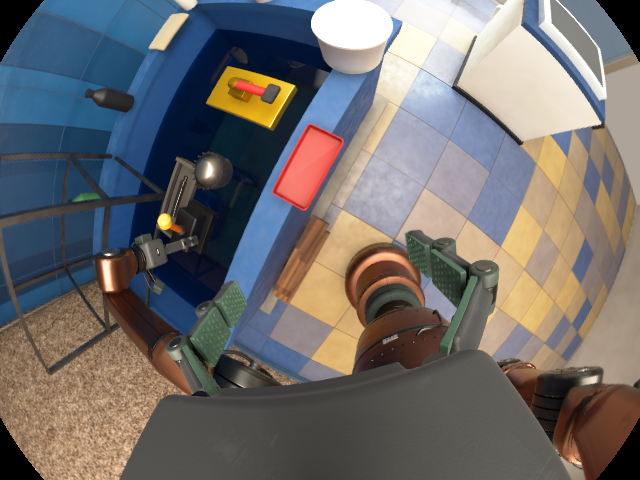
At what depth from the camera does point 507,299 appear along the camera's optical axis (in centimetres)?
142.3

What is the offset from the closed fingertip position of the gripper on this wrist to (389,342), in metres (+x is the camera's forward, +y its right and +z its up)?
(0.377, 0.192, -0.260)

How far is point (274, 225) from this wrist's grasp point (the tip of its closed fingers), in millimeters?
494

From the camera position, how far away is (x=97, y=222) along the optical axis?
776mm

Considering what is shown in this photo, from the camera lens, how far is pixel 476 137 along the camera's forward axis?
4.002ft

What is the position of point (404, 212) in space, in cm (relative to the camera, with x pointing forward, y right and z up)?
(142.0, 57.6, 18.7)

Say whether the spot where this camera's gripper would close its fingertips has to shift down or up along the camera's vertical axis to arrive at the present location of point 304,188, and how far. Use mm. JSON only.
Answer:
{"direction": "up", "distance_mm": 168}

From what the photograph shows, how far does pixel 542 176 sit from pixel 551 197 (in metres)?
0.23

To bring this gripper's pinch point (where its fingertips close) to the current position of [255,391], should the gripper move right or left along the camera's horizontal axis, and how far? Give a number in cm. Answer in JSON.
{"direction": "left", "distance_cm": 1.9}

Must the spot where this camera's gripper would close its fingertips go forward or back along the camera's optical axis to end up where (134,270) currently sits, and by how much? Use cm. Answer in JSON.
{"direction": "forward", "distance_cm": 18.0}

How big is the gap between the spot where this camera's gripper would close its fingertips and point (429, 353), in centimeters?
44.6

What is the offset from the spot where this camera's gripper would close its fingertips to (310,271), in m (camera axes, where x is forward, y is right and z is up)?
(1.426, -0.070, -0.205)

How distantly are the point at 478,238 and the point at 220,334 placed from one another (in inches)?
70.02

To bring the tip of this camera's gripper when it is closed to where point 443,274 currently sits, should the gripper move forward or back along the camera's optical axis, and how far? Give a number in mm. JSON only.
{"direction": "back", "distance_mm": 60}

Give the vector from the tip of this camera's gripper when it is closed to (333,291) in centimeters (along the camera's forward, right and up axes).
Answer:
(143.6, 9.9, -35.8)

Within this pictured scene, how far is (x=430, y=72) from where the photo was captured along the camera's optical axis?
1.16m

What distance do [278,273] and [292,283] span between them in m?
0.17

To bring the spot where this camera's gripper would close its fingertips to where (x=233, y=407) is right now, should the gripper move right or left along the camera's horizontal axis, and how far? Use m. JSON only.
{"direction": "left", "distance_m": 0.021}

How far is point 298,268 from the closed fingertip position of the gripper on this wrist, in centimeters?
120.9

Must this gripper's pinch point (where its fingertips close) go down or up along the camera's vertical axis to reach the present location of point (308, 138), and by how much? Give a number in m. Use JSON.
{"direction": "up", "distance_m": 0.307}
